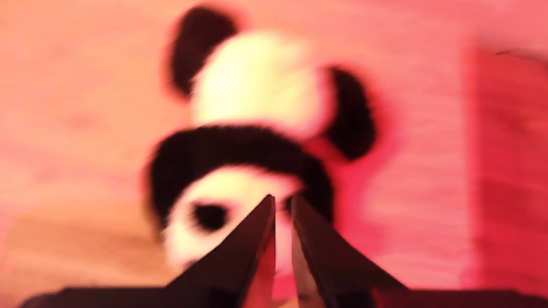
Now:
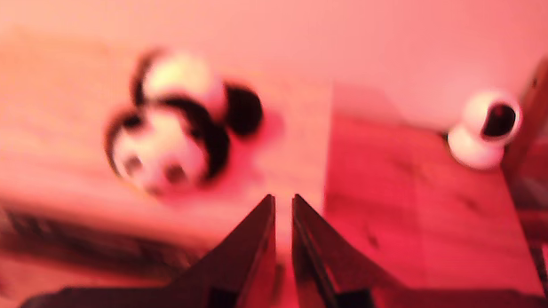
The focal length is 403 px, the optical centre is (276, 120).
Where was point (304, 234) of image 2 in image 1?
on the gripper
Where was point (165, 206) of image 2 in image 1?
hidden
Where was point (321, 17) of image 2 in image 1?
out of view
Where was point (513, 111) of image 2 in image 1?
out of view
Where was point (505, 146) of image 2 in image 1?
out of view
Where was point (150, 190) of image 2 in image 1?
hidden
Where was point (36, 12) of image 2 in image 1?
out of view
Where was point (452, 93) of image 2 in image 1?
out of view
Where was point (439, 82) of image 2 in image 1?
out of view
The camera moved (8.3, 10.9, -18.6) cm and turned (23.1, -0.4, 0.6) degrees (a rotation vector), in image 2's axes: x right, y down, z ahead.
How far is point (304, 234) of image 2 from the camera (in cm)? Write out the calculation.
In image 1: it moves with the camera, so can't triangulate
Estimated depth ≈ 10.1 cm
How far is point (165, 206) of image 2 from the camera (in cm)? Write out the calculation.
In image 1: hidden, so can't triangulate
Estimated depth ≈ 36.5 cm
